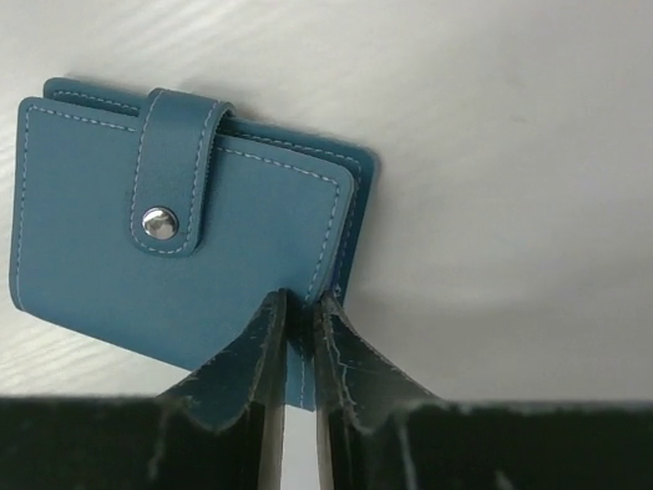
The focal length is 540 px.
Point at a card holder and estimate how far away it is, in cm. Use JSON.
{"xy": [188, 207], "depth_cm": 14.6}
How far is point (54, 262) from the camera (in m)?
0.168
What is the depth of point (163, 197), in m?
0.148
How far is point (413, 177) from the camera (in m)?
0.144
